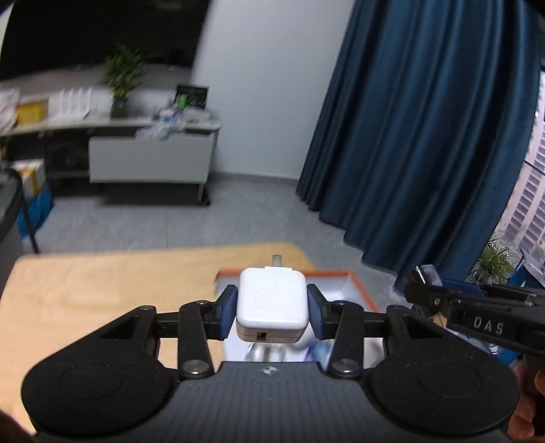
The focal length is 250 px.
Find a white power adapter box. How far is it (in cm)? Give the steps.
Position in the image: (271, 305)
Edge pixels: (237, 304), (307, 304)
Size in the image = 307 - 237 = 70 px
Actual size: about 3.7 cm
Distance = focal length * actual size / size in the image = 250 * 3.7 / 70 = 13.2 cm
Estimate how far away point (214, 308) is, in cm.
11.0
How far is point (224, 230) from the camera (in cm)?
125.8
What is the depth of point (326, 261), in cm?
122.7
